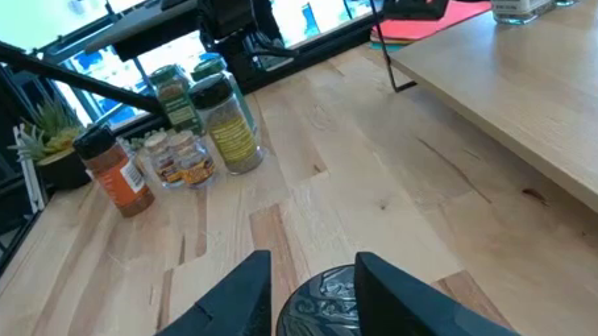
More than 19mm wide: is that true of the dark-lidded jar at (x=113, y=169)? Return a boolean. true
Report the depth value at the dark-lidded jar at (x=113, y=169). The camera is 472mm from the dark-lidded jar at (x=113, y=169).
